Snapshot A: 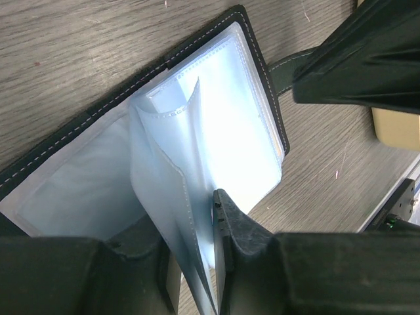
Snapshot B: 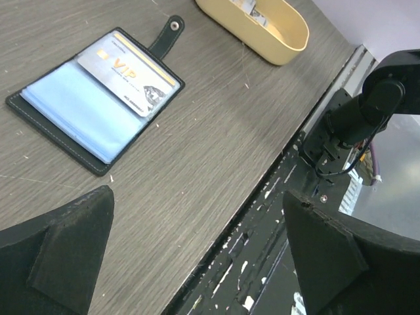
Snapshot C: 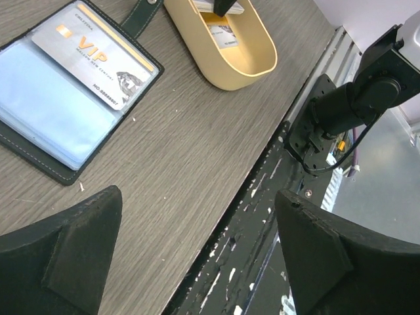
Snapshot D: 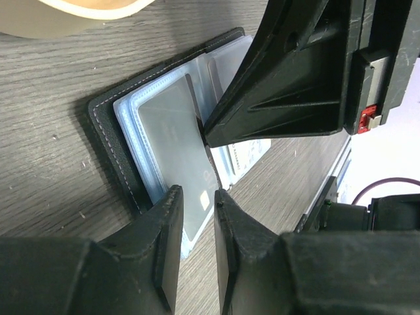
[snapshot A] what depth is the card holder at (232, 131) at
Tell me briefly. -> The estimated depth of the card holder at (232, 131) from the camera is 14.8 cm.
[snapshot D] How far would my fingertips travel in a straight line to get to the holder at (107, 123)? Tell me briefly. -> Measured from the fingertips, the holder at (107, 123) is 5.8 cm away.
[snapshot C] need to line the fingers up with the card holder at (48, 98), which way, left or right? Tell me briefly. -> Relative to my fingers, the card holder at (48, 98) is on my left.
